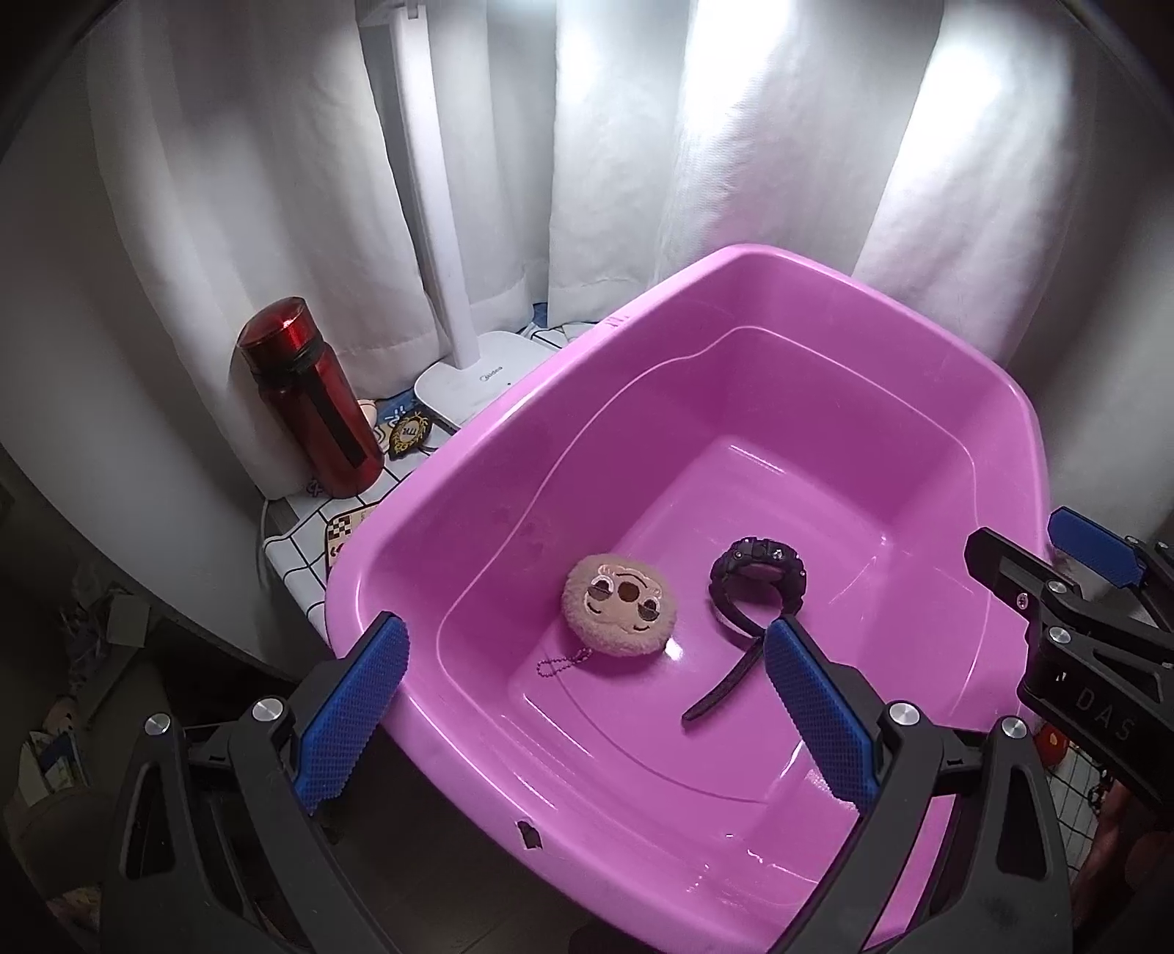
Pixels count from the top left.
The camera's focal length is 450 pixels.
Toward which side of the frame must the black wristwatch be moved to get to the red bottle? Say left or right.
left

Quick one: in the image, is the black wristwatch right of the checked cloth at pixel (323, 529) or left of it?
right

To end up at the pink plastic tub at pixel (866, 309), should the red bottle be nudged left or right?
right

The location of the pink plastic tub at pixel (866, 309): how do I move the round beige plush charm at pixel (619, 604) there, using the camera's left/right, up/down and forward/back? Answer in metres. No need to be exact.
0.18 metres right, 0.20 metres up and 0.02 metres back

